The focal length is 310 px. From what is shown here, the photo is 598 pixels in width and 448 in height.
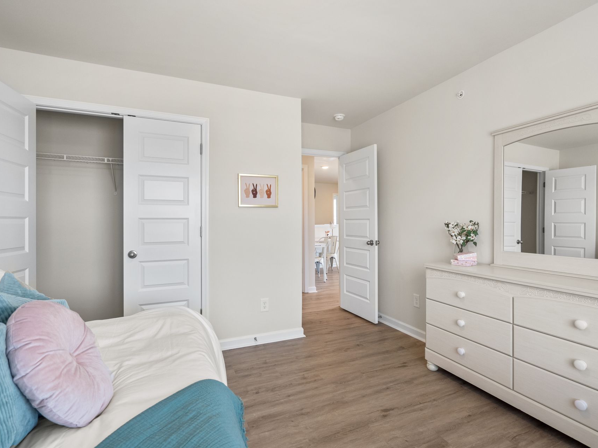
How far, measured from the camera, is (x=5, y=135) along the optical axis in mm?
2177

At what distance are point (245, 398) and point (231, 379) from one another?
33 centimetres

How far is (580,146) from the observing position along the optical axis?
1.99m

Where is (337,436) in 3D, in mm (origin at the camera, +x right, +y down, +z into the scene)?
(232, 1256, 1824)

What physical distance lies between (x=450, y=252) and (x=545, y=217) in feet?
2.91

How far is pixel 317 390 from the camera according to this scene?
2334mm

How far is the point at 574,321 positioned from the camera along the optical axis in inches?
65.0

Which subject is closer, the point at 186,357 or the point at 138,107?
the point at 186,357

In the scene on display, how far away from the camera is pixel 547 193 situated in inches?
84.9

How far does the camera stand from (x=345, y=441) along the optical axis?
178cm

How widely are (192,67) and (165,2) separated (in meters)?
0.81

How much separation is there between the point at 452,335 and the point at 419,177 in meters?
1.67

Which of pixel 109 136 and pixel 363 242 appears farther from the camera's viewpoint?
pixel 363 242

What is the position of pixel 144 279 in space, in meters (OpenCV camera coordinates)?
(-1.40, 0.50, 2.88)

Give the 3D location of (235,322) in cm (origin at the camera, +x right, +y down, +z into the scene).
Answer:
(-64, 101, 321)

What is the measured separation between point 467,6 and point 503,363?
2331mm

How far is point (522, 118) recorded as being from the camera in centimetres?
232

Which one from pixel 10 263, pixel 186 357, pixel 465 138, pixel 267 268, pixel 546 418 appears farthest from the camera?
pixel 267 268

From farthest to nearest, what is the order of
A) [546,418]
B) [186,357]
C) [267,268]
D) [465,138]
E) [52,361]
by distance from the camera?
[267,268] → [465,138] → [546,418] → [186,357] → [52,361]

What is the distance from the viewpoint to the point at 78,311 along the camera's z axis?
123 inches

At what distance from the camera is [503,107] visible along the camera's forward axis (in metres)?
2.46

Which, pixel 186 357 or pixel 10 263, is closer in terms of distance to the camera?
pixel 186 357

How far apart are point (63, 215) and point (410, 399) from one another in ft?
11.4
